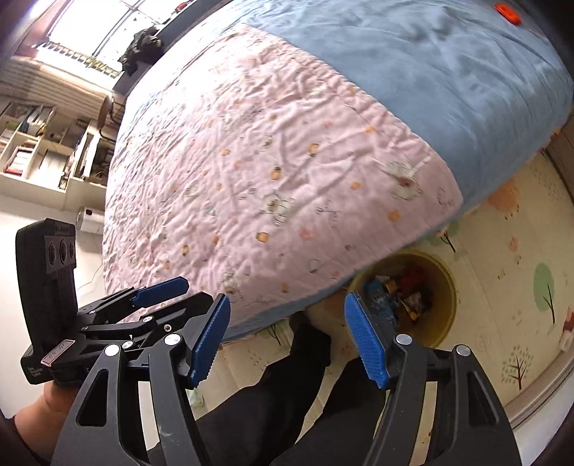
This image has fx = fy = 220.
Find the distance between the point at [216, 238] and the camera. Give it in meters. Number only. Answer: 0.385
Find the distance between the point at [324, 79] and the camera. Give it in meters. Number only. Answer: 0.324
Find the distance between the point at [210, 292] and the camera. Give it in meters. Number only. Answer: 0.378
